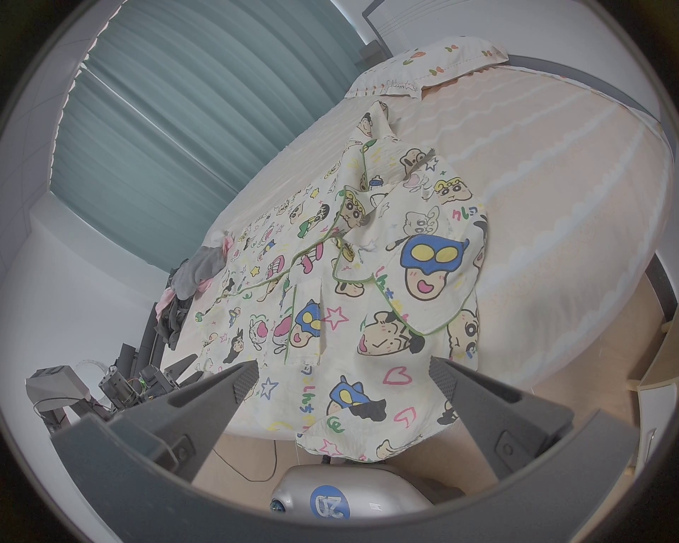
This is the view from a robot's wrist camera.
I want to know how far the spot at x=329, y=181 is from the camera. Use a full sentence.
The spot at x=329, y=181 sits 32.7 cm from the camera.
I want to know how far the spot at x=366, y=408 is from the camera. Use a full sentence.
The spot at x=366, y=408 sits 12.4 cm from the camera.
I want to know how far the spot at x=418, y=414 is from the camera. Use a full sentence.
The spot at x=418, y=414 sits 10.9 cm from the camera.
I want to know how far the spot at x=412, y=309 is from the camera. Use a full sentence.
The spot at x=412, y=309 sits 12.1 cm from the camera.
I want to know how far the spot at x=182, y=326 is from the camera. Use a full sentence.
The spot at x=182, y=326 sits 61.3 cm from the camera.
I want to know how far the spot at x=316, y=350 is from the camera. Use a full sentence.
The spot at x=316, y=350 sits 16.5 cm from the camera.
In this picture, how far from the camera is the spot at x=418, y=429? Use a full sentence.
The camera sees the spot at x=418, y=429 at a depth of 10.9 cm.
